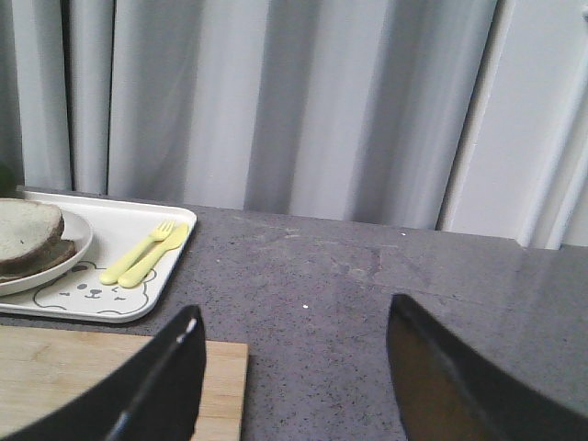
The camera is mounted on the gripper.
In a left-to-right mirrored copy of this picture, which half holds the sandwich: left or right?
right
If air were blown at the sandwich from the photo's middle outward, which way would the sandwich be pushed, right or left?
left
For someone being photographed and looking back at this camera, is the white rectangular tray at (76, 296) on their right or left?
right
